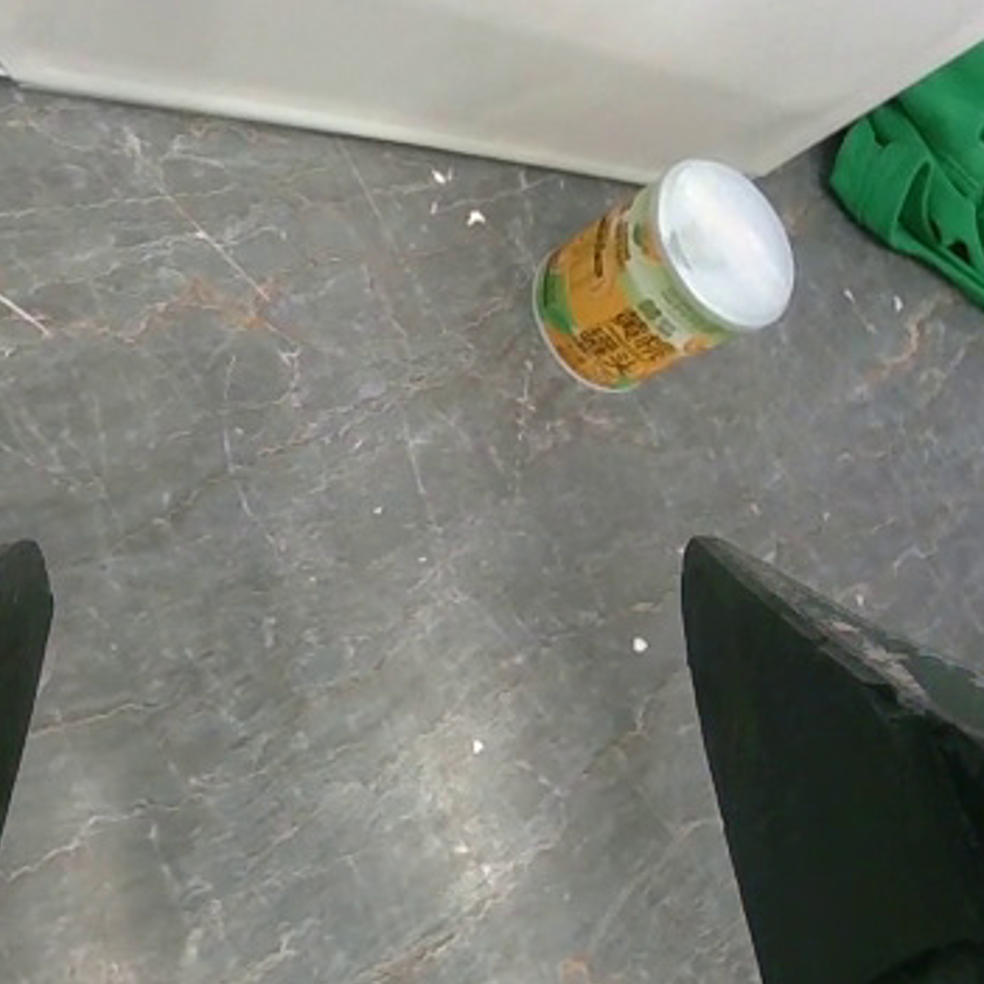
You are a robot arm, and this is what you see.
The real-world width of the labelled can located at (685, 270) is close to 6.7 centimetres.
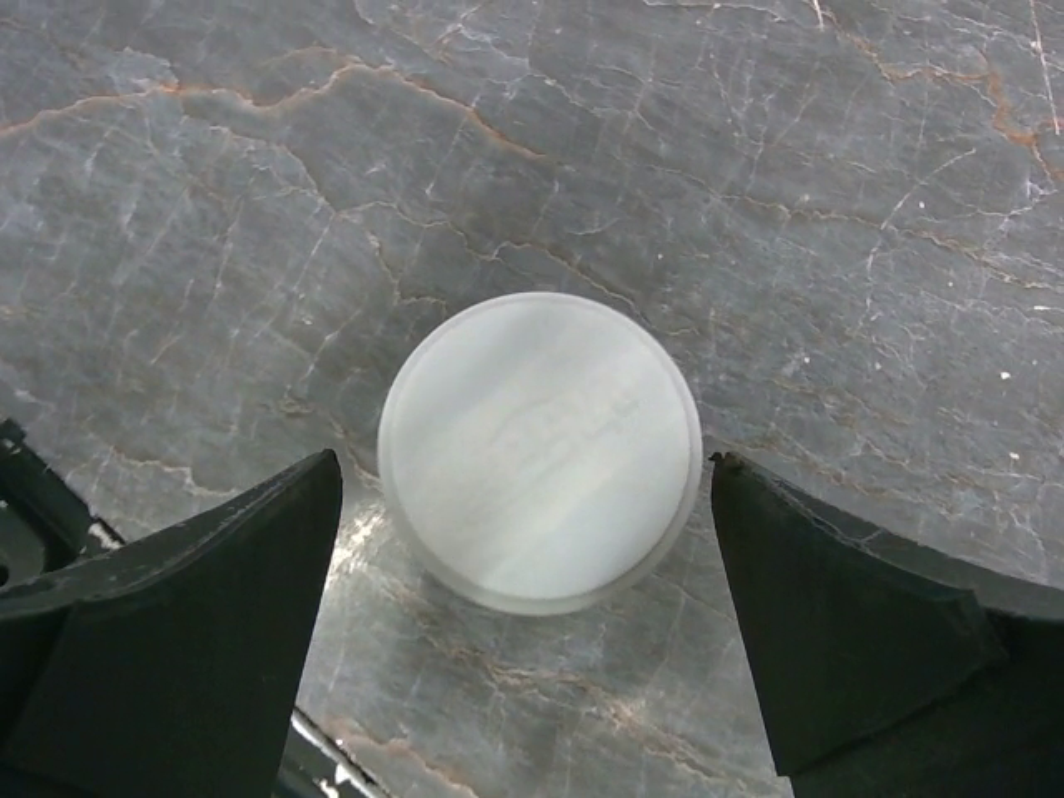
The real-world width of the pale translucent lid is close to 6.3 centimetres.
